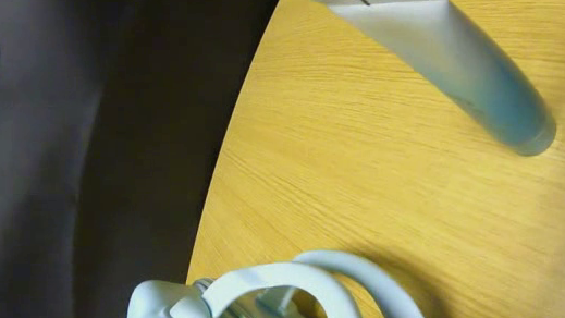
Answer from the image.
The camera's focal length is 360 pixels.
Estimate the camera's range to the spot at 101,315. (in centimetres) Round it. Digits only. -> 42
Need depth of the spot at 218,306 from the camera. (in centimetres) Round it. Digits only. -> 17
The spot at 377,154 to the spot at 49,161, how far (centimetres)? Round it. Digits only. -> 37
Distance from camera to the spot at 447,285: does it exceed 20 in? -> no
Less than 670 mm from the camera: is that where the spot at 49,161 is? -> yes
